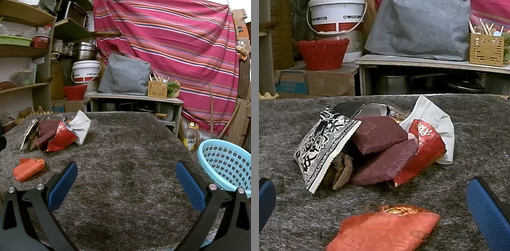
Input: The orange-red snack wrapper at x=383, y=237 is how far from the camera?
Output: 18.6 centimeters
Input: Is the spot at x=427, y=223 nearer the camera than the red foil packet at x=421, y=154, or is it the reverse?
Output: the spot at x=427, y=223
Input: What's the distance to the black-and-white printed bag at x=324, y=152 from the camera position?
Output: 25.2 centimeters
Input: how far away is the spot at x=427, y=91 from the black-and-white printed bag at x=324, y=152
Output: 94.5 centimeters
